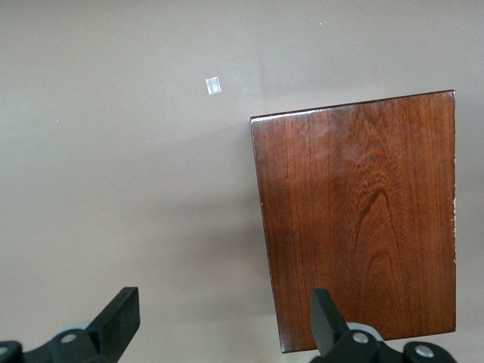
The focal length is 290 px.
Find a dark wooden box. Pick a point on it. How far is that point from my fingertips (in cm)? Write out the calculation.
Where the fingertips would meet: at (225, 295), depth ≈ 16.4 cm
Dark wooden box: at (355, 219), depth ≈ 39.0 cm
Ahead = object depth − fingertip depth = 39.0 − 16.4 = 22.6 cm
Right of the fingertips ≈ 15.8 cm
Down from the fingertips ≈ -1.6 cm
Straight-line distance = √(ahead² + right² + down²) = √(22.6² + 15.8² + (-1.6)²) = 27.6 cm
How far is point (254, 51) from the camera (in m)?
0.548
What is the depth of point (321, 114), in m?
0.365
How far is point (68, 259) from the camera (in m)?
0.624
